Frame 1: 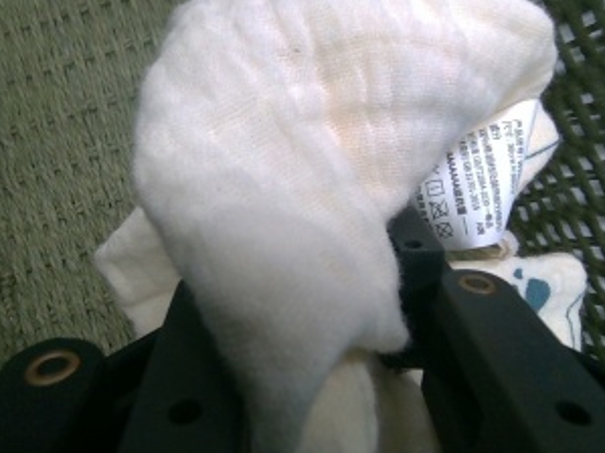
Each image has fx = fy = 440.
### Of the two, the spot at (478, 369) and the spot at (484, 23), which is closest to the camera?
the spot at (478, 369)

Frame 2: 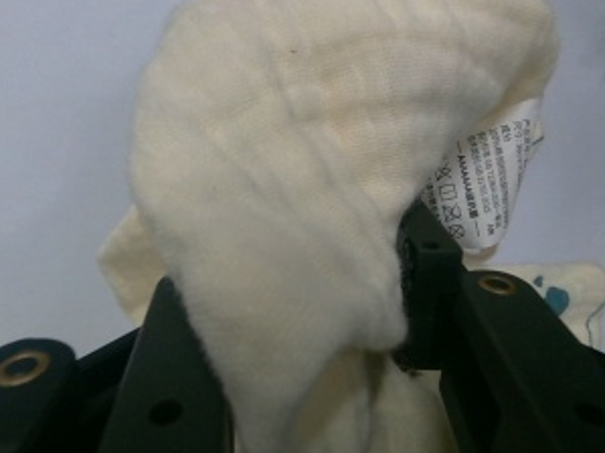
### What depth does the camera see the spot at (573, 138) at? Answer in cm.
Looks like 21.3 centimeters.

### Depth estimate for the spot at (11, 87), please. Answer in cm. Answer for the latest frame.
About 20.4 centimeters from the camera.

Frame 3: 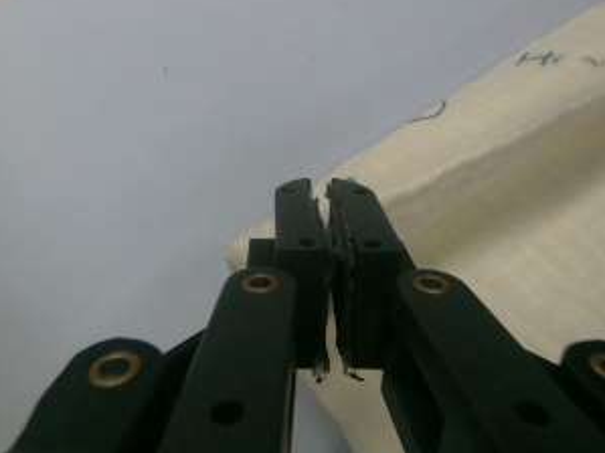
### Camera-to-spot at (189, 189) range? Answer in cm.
That's 17.2 centimeters.

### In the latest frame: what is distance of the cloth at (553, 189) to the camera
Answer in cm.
Somewhere near 15.3 centimeters.

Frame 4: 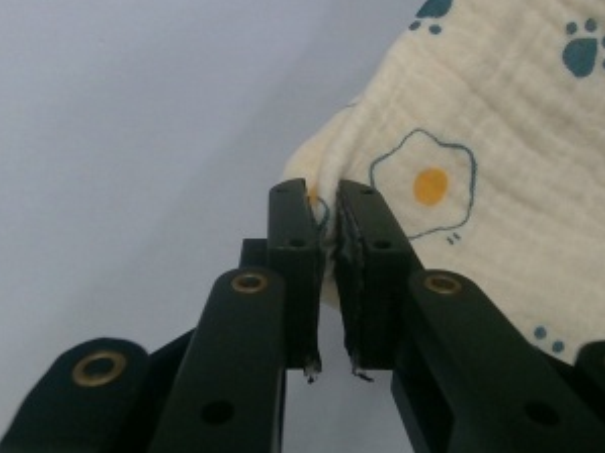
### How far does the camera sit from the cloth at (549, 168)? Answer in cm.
17.8 centimeters, roughly.

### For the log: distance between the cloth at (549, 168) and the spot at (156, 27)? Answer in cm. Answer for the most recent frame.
About 18.5 centimeters apart.

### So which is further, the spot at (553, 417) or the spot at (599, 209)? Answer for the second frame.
The spot at (599, 209), I'd say.

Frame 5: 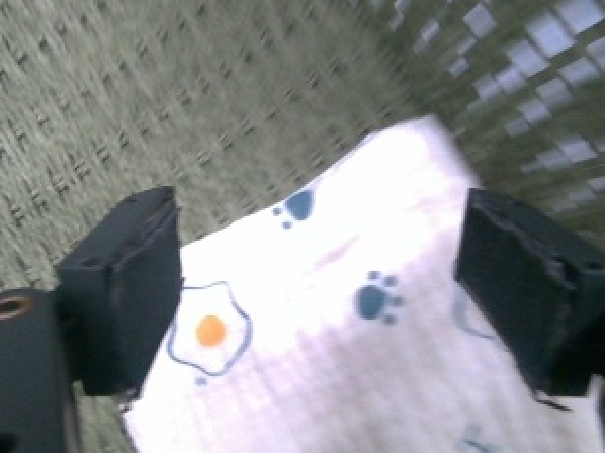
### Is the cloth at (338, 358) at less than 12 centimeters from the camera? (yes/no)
No

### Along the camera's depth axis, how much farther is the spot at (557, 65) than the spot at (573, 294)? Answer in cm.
The spot at (557, 65) sits 3.4 centimeters further back.

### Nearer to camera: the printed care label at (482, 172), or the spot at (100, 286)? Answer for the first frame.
Looks like the printed care label at (482, 172).

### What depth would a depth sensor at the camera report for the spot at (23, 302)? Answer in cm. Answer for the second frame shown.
The spot at (23, 302) sits about 17.0 centimeters away.

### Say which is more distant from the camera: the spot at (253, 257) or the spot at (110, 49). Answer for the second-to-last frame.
The spot at (110, 49) is the more distant one.

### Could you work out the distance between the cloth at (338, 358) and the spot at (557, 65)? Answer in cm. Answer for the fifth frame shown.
It's about 10.9 centimeters.

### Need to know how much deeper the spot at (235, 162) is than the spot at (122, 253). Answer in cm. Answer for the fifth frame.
9.1 centimeters.

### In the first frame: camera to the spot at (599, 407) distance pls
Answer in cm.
The camera is 5.4 centimeters from the spot at (599, 407).

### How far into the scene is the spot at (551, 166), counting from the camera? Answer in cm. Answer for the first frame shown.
20.3 centimeters.

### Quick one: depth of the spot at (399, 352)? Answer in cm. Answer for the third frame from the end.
The camera is 7.7 centimeters from the spot at (399, 352).

